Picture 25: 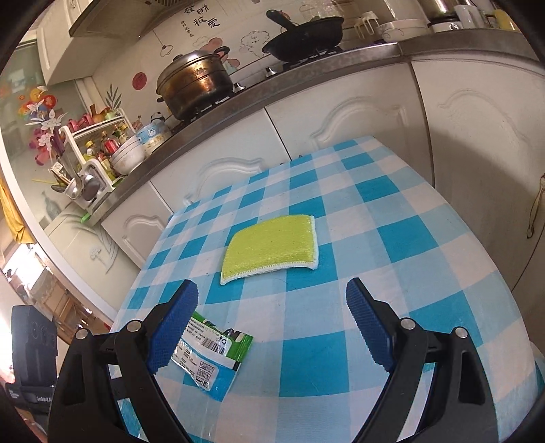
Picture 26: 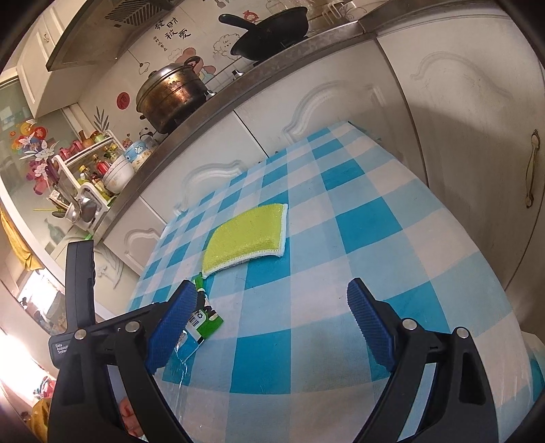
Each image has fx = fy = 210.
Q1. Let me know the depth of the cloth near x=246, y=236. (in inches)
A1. 10.1 inches

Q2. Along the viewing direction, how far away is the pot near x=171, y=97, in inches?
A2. 21.3 inches

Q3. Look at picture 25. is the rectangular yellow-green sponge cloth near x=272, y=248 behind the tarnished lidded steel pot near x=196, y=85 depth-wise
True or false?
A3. false

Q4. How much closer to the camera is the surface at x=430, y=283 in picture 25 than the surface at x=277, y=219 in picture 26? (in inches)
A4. 4.6 inches

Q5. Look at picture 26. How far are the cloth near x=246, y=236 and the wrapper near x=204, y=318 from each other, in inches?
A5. 4.4 inches

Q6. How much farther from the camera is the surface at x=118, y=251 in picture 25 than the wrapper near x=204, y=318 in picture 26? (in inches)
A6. 24.2 inches

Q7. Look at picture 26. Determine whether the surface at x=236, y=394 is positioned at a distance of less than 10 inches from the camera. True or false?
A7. true

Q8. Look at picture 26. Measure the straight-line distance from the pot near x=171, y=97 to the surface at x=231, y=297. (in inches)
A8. 26.3 inches

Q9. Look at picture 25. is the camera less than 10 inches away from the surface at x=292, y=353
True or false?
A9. true

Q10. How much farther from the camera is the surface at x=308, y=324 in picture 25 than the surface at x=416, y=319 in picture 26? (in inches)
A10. 2.8 inches

